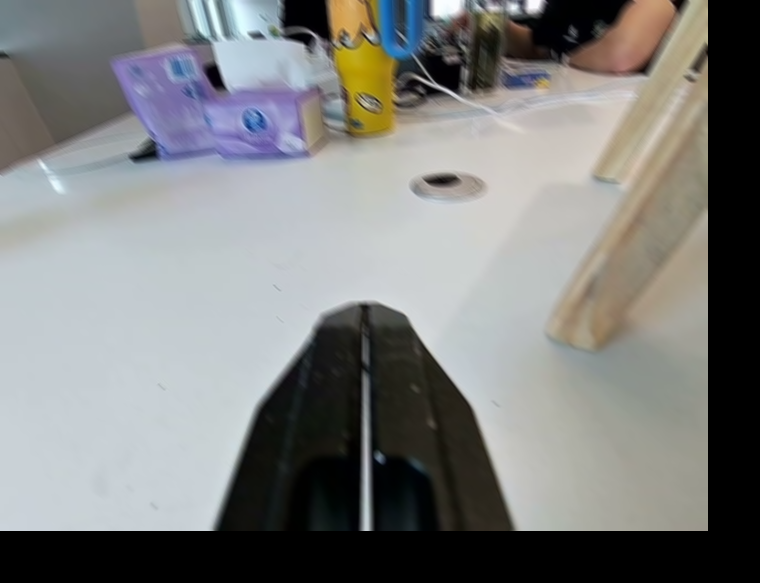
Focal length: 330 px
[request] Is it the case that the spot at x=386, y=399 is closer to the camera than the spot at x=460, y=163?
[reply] yes
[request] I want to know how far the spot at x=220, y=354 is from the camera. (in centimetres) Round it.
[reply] 15
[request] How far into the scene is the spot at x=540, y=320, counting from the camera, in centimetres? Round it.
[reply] 15
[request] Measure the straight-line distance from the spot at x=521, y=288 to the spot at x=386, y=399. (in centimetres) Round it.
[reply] 13
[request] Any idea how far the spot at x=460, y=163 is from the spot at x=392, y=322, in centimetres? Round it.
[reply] 30
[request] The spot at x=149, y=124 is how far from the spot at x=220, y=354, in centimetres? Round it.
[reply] 42
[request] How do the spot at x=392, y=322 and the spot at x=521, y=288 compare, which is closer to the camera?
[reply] spot at x=392, y=322
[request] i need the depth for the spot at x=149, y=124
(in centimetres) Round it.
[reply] 43
